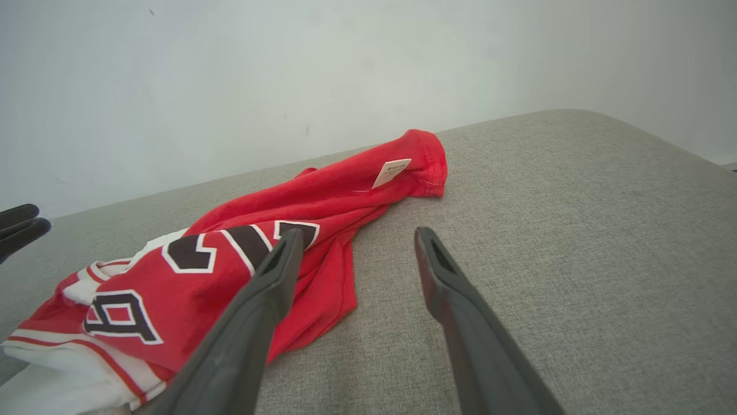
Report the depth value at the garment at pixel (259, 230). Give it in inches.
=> Depth: 6.4 inches.
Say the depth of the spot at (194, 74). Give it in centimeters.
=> Somewhere near 47.3 centimeters.
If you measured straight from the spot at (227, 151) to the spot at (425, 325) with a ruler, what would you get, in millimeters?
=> Somewhere around 543 millimeters.
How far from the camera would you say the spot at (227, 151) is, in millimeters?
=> That's 553 millimeters.
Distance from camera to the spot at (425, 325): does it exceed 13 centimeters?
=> yes
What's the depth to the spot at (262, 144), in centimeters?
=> I'd estimate 54.8 centimeters.
